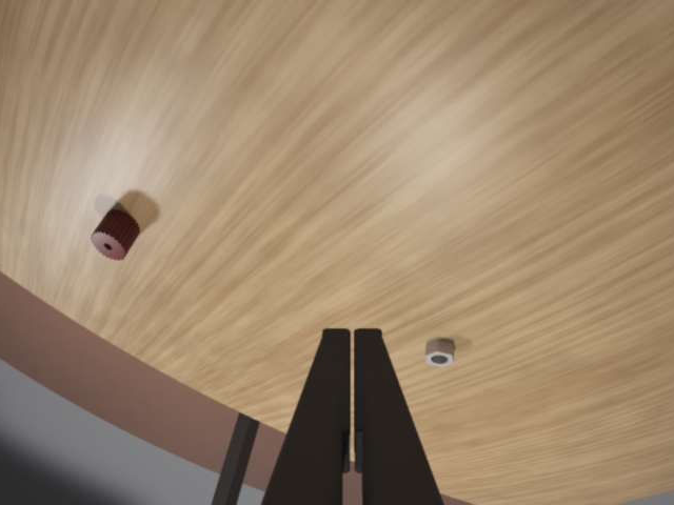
* **the gear @ 115,235 depth along approach from fingertips:** 15 cm.
* **wrist image vertical delta from the tool axis to the spot at 670,81:** Up: 6 cm.
* **the nut @ 441,349 from gripper fingertips:** 22 cm.
* **finger alignment to the spot at 600,86:** Right: 10 cm and up: 6 cm.
* **gripper advance to level with the spot at 670,81:** 9 cm.
* **gripper advance to level with the spot at 600,86:** 9 cm.
* **forward end effector travel left to the spot at 401,296:** 16 cm.
